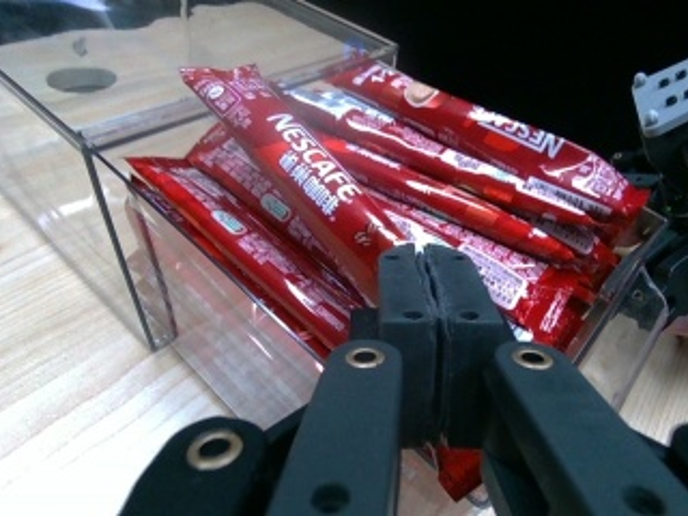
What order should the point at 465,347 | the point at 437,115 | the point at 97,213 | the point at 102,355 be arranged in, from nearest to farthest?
the point at 465,347, the point at 97,213, the point at 437,115, the point at 102,355

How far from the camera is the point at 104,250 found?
0.19 metres

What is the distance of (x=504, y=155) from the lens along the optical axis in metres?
0.18

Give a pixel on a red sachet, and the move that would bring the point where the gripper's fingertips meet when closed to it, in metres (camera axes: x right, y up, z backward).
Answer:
(297,181), offset (-0.029, 0.028, -0.014)

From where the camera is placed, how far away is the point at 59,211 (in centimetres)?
20.8

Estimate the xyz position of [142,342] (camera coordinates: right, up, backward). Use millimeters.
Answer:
(-94, -40, -226)

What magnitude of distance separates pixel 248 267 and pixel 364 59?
0.13m

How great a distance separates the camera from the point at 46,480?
7.11 inches

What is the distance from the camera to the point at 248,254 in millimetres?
142

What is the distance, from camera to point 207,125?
179 mm

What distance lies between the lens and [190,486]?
5.2 centimetres

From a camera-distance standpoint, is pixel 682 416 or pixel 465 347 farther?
pixel 682 416

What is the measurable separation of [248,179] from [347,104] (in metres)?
0.06

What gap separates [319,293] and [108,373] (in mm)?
133

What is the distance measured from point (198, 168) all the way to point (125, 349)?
0.10m

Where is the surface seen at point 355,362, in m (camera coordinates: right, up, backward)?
(0.002, -0.016, -0.070)

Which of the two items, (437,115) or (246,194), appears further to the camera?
(437,115)

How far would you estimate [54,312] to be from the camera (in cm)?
23.3
